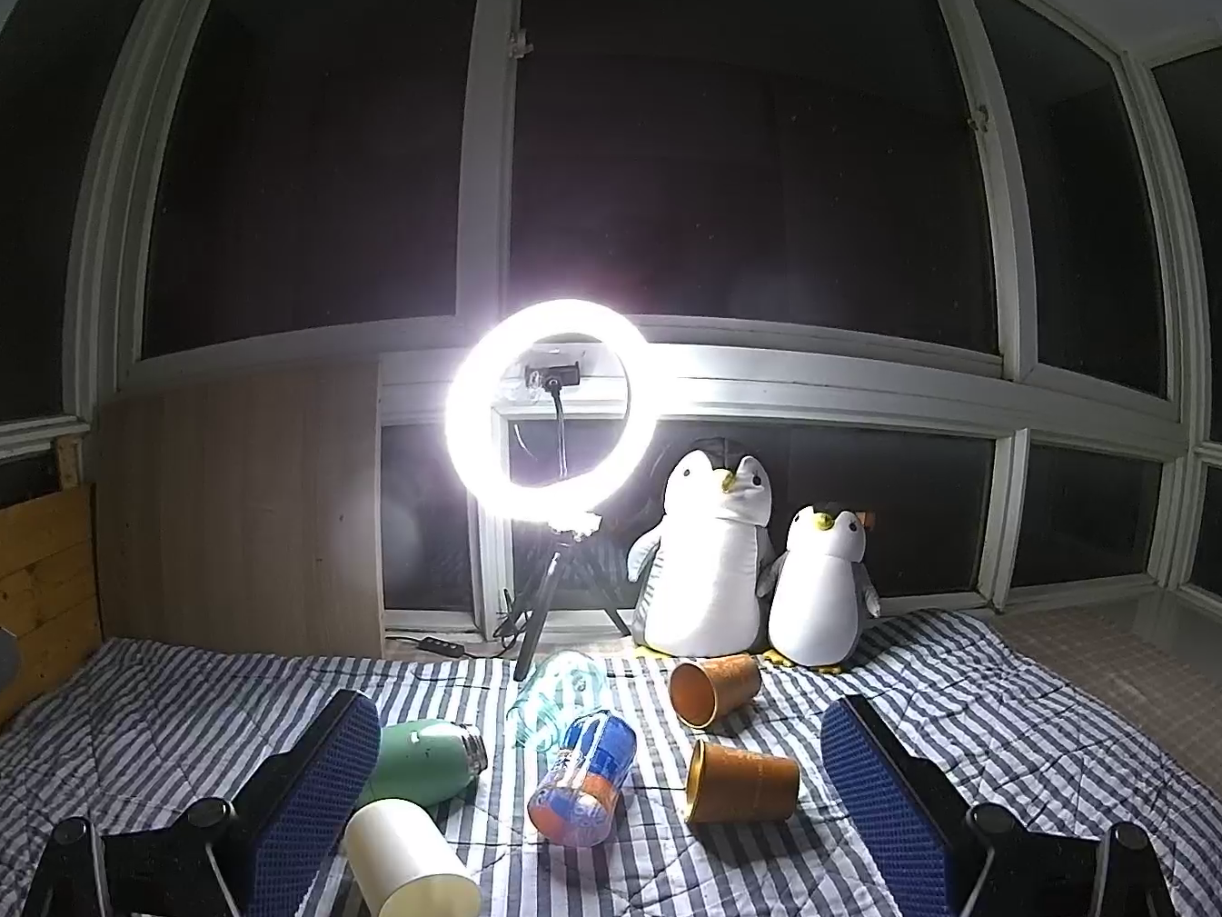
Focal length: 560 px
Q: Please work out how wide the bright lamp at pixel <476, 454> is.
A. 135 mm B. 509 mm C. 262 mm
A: C. 262 mm
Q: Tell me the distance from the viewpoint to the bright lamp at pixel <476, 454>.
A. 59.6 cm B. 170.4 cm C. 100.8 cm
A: A. 59.6 cm
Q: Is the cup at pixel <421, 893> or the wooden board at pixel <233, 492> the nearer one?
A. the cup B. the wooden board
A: A. the cup
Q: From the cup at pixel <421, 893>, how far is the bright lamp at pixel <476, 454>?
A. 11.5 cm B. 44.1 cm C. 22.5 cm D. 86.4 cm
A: B. 44.1 cm
